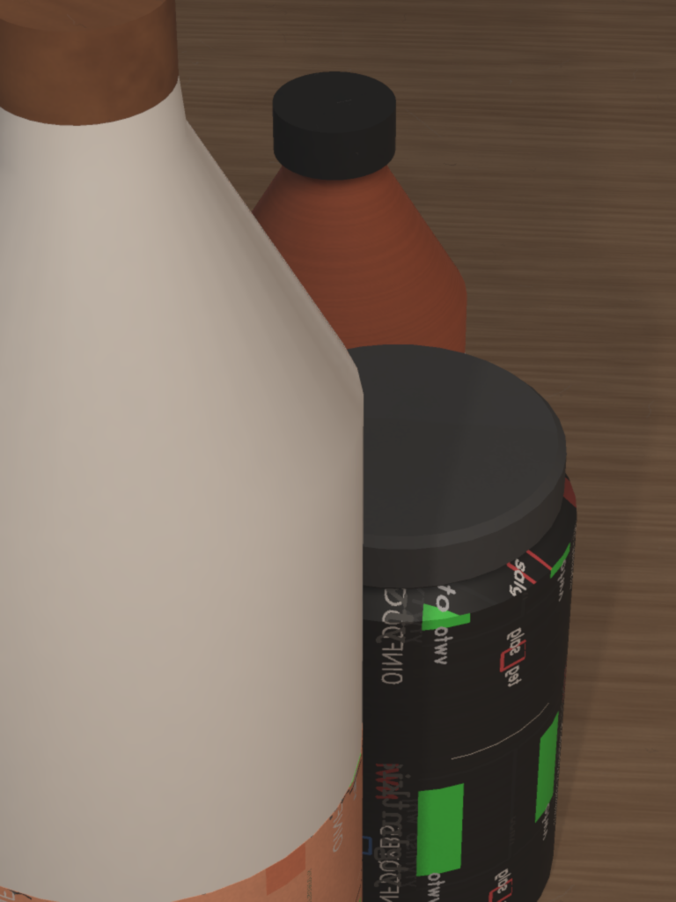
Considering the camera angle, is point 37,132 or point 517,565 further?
point 517,565

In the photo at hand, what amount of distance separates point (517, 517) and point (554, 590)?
2.9 cm

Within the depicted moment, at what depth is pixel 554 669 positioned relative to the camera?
1.955ft

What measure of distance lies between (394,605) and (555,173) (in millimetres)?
408

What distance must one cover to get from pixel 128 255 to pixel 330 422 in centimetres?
4.8

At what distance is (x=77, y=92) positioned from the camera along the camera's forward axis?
0.378m

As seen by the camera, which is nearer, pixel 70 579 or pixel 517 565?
pixel 70 579

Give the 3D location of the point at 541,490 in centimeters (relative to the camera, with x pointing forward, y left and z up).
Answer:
(56.4, -4.5, -0.9)

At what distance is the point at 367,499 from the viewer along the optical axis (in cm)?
56.0

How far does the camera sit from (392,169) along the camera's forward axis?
94.0 centimetres

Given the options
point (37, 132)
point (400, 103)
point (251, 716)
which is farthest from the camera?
point (400, 103)

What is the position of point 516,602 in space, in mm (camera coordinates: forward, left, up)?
(566, -40, -34)

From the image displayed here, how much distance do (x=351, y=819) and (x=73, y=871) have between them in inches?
2.35

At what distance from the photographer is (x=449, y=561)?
1.816 ft

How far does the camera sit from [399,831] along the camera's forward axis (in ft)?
1.961

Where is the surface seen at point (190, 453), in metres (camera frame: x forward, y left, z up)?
(0.397, 0.023, 0.000)

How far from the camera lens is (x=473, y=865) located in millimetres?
611

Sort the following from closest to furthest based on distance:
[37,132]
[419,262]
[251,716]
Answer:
[37,132], [251,716], [419,262]

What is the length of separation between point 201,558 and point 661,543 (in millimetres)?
385

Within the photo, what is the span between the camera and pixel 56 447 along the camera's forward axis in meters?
0.394

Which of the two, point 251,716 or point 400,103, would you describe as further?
point 400,103

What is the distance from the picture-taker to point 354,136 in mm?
601
